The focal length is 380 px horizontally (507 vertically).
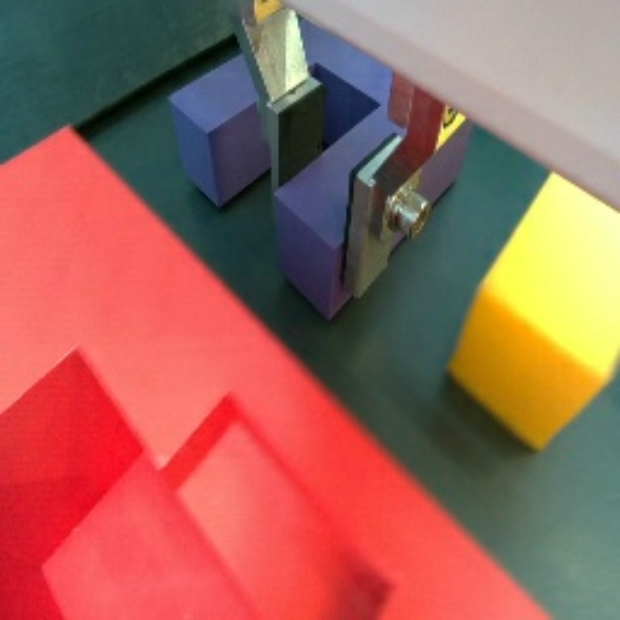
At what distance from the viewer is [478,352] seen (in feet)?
0.414

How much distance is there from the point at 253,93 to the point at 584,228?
0.478 ft

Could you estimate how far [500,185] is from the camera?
0.193 metres

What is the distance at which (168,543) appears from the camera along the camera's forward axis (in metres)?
0.108

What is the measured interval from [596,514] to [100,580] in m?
0.150

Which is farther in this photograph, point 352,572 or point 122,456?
point 122,456

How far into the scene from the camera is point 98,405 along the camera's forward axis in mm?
95

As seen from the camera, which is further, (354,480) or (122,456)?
(122,456)

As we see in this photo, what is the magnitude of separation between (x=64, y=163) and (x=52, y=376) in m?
0.057

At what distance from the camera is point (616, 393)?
0.138 m

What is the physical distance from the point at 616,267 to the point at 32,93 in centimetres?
26.0

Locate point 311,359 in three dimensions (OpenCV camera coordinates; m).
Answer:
(0.003, 0.013, 0.145)

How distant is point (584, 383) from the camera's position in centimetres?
10.3

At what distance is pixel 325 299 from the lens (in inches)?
5.84

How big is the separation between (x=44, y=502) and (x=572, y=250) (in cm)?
16.2

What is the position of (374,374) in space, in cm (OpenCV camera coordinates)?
(2.7, 1.7, 14.2)

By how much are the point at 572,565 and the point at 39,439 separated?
147mm

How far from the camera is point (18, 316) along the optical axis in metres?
0.087

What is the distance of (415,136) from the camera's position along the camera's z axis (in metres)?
0.118

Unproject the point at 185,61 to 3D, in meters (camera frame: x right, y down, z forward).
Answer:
(-0.075, -0.120, 0.240)

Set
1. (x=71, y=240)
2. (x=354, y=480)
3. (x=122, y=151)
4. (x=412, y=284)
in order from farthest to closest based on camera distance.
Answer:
(x=122, y=151), (x=412, y=284), (x=71, y=240), (x=354, y=480)

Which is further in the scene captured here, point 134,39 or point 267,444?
point 134,39

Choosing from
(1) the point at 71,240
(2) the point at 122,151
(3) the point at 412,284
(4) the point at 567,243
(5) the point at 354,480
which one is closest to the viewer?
(5) the point at 354,480
